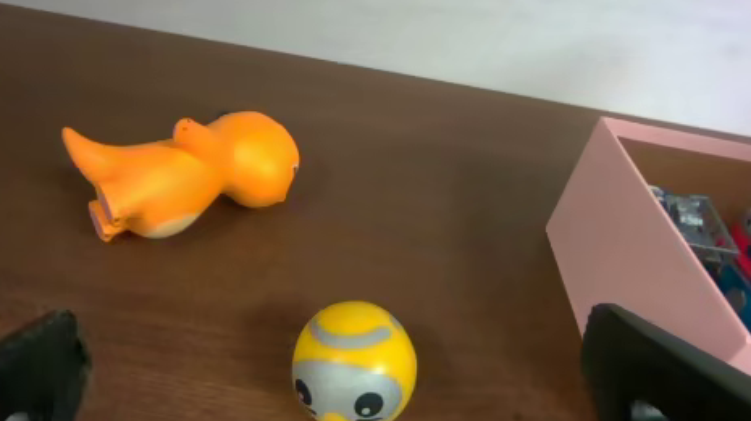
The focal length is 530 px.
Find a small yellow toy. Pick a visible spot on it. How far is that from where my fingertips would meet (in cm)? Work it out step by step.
Where the fingertips would meet: at (333, 334), depth ≈ 9.5 cm
Small yellow toy: at (354, 365), depth ≈ 22.1 cm
Forward = object depth - fingertip depth = 22.1 - 9.5 = 12.6 cm
Right of the fingertips ≈ 0.8 cm
Down from the fingertips ≈ 5.7 cm
Straight-line distance = sqrt(forward^2 + right^2 + down^2) = sqrt(12.6^2 + 0.8^2 + 5.7^2) = 13.9 cm
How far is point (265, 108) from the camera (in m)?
0.50
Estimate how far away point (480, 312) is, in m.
0.33
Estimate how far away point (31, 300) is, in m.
0.28
